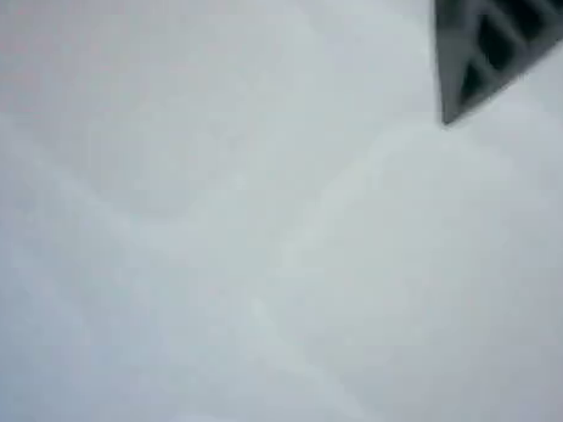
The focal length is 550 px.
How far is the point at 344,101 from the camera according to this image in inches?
9.48

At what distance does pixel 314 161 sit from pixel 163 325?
9.5 cm

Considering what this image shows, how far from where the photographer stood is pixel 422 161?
9.40 inches

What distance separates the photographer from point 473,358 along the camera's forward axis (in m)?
0.230

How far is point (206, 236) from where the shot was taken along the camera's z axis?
0.763 ft

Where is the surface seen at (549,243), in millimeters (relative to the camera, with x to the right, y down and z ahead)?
(111, 14, 237)

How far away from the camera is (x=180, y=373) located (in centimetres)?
22.5

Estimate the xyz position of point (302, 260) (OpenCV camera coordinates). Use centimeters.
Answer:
(0.9, 2.1, 23.3)

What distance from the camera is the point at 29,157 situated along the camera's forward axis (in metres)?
0.233

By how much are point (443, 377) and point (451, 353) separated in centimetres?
1.1

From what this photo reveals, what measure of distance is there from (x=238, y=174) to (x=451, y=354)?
116 mm

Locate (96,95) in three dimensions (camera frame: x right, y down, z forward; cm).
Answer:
(-8.1, -5.0, 23.7)

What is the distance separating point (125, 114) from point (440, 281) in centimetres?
15.2

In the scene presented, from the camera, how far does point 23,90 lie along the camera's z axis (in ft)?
0.775

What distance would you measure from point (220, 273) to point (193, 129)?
0.063 meters

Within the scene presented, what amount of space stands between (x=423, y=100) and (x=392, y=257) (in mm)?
69

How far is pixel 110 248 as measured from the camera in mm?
230

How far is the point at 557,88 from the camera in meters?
0.243
